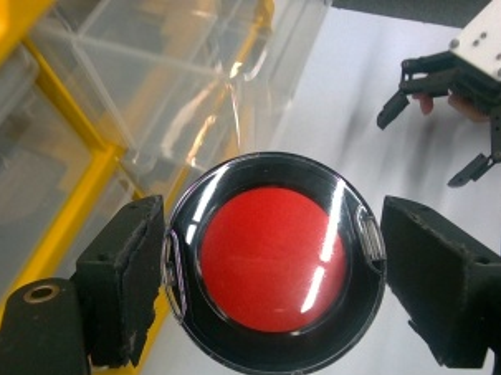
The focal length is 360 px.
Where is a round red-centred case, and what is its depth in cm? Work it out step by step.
Location: (273, 260)
Edge pixels: (162, 264), (384, 264)
Span in the image = 384 - 162 = 222 px
Real span ≈ 5.2 cm
Depth = focal length · real span / span in the image = 360 · 5.2 / 222 = 8.4 cm
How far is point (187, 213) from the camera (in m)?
0.089
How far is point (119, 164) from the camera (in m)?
0.214
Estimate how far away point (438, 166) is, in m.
0.424
